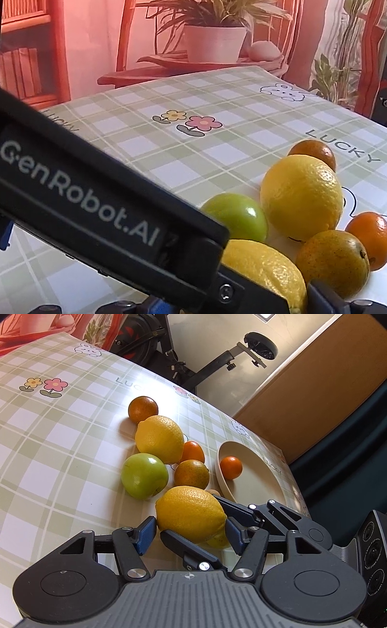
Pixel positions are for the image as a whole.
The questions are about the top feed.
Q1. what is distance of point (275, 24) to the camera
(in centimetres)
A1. The depth is 74.0 cm.

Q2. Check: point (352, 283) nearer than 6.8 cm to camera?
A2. no

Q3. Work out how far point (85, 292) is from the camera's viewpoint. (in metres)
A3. I'd say 0.186 m.

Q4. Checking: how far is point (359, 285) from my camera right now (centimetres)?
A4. 16.2 cm from the camera.

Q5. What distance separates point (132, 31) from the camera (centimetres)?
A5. Point (132, 31) sits about 66.0 cm away.

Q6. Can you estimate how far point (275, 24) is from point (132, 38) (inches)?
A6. About 12.7 in.

